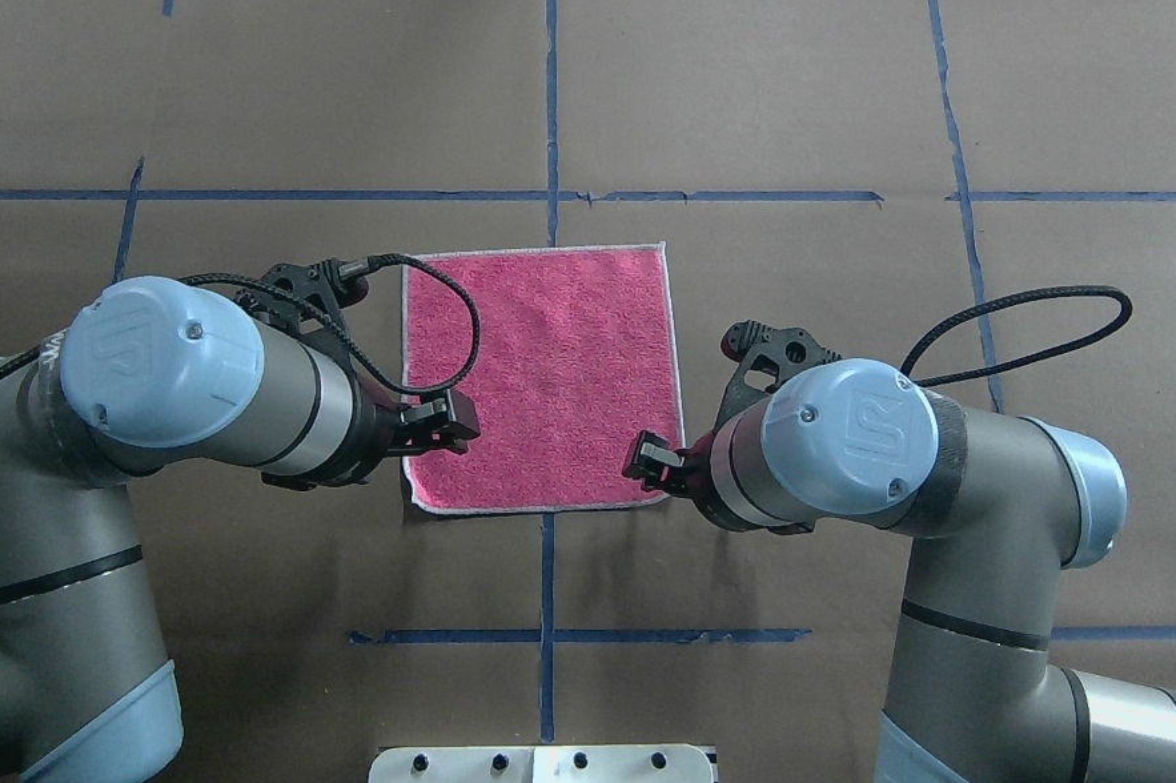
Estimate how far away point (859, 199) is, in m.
0.900
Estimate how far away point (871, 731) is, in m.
0.733
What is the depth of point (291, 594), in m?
0.766
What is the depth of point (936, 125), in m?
0.933
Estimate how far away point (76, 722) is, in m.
0.434
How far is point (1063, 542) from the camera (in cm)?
48.8
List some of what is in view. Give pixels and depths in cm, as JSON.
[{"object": "pink towel white trim", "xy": [576, 358], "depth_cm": 83.7}, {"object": "white mounting post", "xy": [541, 765], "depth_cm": 68.8}]
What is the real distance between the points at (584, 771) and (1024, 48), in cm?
81.5
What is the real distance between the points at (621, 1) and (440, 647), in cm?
65.8
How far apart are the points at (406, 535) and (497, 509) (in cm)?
7.9
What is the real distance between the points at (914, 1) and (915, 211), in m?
0.247
